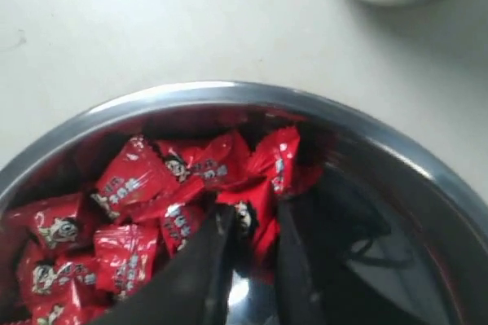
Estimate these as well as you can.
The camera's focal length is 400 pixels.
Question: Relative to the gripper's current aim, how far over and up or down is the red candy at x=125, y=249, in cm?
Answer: Left 5.3 cm, then down 3.2 cm

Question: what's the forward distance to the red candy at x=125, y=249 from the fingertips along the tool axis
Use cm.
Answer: 3.5 cm

